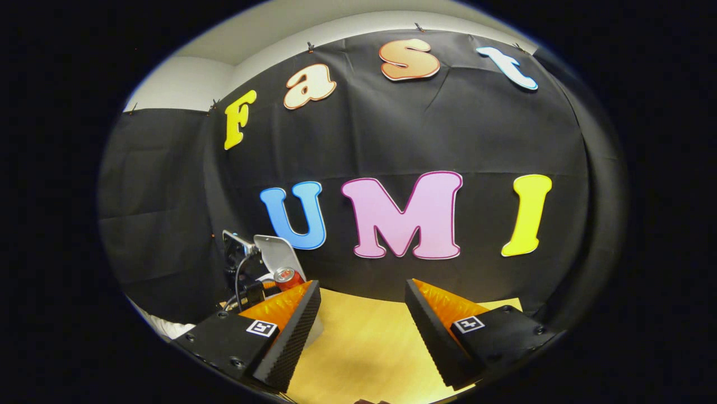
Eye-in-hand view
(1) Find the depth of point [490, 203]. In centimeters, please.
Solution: 45.1
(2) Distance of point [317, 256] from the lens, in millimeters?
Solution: 766
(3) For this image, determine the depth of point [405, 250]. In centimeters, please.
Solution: 59.7
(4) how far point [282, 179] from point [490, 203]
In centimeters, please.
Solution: 77.1
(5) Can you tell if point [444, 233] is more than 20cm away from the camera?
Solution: Yes.
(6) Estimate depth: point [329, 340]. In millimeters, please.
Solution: 505
